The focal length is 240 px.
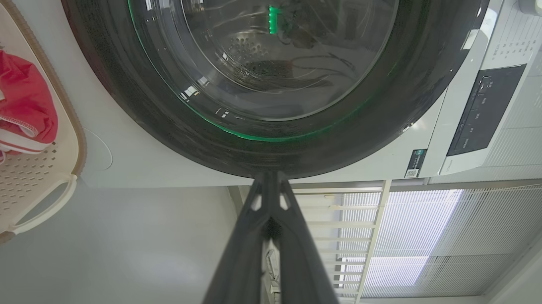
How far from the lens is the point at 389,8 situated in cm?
28.3

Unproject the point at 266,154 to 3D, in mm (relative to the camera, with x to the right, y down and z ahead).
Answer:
(-6, 4, 384)

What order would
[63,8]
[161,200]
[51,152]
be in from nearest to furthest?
[63,8]
[51,152]
[161,200]

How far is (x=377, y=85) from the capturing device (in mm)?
319

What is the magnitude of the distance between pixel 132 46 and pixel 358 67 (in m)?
0.30

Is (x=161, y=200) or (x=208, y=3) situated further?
(x=161, y=200)

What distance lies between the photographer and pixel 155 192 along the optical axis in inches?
33.09

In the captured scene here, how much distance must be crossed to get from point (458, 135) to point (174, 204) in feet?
3.07

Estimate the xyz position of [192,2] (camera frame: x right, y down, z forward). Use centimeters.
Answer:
(-11.0, -20.9, 32.3)

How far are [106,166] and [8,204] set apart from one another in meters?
0.17

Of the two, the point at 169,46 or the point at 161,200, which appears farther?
the point at 161,200

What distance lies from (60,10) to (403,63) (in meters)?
0.45

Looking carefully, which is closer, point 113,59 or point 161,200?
point 113,59

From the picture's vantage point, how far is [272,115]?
1.251 ft

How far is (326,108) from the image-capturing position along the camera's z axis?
35.1 centimetres

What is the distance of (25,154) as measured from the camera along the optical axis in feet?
1.16

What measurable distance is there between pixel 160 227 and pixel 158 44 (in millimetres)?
736

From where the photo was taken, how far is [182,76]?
1.158ft

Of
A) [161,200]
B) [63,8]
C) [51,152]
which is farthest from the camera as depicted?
[161,200]

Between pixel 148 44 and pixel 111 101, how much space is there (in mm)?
132

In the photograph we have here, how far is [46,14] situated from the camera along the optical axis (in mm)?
297

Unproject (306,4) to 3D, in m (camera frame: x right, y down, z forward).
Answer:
(0.049, -0.203, 0.318)

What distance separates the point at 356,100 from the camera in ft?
1.09
